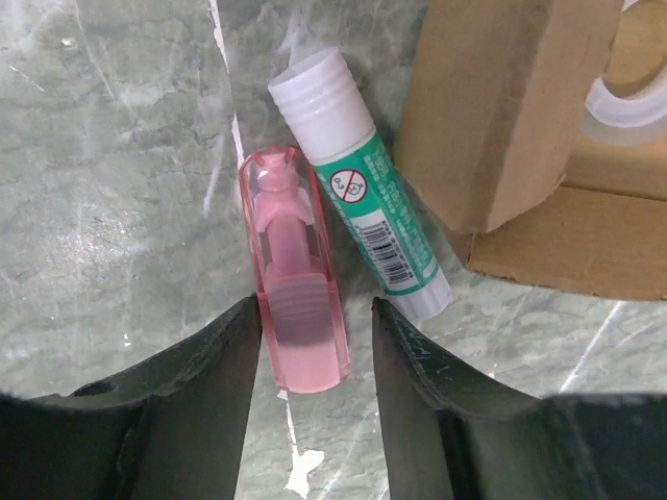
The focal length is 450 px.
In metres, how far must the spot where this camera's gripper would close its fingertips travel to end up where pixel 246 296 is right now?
0.023

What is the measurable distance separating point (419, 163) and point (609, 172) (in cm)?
7.5

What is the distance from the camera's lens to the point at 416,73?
11.6 centimetres

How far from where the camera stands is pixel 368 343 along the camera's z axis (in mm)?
166

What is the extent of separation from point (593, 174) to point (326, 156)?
88 millimetres

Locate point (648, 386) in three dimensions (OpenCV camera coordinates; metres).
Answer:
(0.142, 0.062, 0.200)

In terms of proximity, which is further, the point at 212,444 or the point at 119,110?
the point at 119,110

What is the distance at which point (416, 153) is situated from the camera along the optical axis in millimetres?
110

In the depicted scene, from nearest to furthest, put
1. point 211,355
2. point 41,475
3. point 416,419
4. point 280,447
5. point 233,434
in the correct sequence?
point 41,475
point 416,419
point 211,355
point 233,434
point 280,447

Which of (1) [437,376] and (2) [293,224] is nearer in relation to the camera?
(1) [437,376]

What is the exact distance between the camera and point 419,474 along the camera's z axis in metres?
0.071

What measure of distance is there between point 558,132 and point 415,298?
6.3cm

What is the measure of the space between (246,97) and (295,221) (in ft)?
0.117

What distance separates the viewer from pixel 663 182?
0.146 metres

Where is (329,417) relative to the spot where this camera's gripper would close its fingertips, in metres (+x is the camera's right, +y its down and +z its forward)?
(0.005, 0.050, 0.033)

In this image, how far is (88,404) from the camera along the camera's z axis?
0.062 meters

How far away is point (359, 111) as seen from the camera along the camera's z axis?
0.111 m

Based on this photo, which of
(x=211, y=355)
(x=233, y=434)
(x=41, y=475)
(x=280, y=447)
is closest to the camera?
(x=41, y=475)

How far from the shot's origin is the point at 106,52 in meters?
0.111

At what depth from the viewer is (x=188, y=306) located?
0.149 meters

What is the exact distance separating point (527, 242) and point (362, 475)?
147 millimetres

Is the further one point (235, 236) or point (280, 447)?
point (280, 447)

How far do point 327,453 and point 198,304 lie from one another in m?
0.093

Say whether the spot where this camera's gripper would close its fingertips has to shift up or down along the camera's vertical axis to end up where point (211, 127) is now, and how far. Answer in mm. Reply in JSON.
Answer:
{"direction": "up", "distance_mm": 52}

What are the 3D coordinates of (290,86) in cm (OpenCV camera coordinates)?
(-1.0, -3.9, 10.6)

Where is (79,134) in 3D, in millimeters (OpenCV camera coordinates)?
(-68, -31, 119)

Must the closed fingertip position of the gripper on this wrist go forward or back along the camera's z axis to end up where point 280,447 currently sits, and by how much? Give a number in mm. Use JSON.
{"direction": "forward", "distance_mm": 38}
